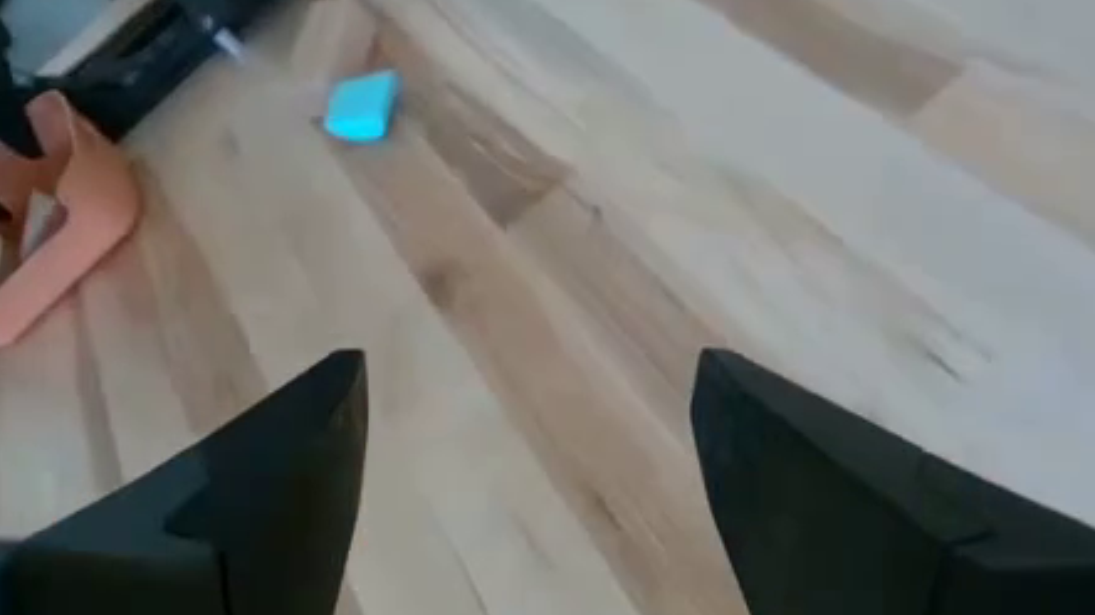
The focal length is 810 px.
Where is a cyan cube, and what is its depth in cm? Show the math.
Location: (362, 107)
Opposite edges: (360, 75), (360, 142)
Size in the image = 142 - 75 = 67 px
Actual size: about 3.7 cm
Distance = focal length * actual size / size in the image = 810 * 3.7 / 67 = 44.7 cm
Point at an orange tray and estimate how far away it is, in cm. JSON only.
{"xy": [3, 245], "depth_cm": 50.0}
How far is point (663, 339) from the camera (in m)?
0.290
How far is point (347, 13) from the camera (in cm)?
44.4
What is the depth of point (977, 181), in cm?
26.2
